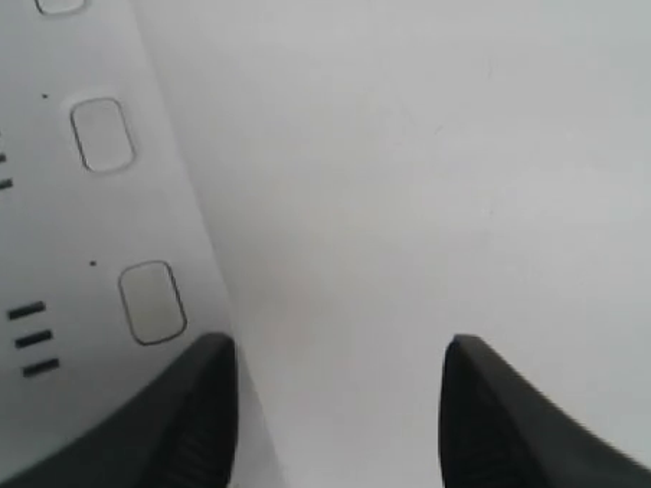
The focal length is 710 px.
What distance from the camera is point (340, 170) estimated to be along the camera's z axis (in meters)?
0.200

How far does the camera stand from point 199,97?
200mm

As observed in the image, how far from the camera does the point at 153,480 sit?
0.237ft

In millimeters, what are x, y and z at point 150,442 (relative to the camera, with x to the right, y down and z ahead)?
(-20, 22, 81)

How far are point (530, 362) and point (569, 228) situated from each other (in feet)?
0.134

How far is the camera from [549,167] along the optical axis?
0.685 feet

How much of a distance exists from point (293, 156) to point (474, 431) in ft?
0.382

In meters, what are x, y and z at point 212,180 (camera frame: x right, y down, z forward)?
(-0.031, -0.017, 0.195)

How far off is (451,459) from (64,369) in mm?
85

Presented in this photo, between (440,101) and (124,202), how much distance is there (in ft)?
0.321

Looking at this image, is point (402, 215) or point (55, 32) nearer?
point (55, 32)

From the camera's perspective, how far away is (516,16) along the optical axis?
8.63 inches

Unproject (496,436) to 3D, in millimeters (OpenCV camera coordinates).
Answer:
(21, 24, 89)

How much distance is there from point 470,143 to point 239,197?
2.73 inches

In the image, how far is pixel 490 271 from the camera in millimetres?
199

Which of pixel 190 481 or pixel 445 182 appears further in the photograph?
pixel 445 182

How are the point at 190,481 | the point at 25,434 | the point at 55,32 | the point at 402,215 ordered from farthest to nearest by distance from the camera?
the point at 402,215 > the point at 55,32 > the point at 25,434 > the point at 190,481

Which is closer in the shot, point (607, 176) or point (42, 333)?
point (42, 333)

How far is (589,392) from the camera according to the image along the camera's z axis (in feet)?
0.638

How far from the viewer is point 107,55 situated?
0.172 metres

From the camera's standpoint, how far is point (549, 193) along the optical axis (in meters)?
0.207

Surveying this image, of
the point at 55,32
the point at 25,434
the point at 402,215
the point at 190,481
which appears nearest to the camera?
the point at 190,481
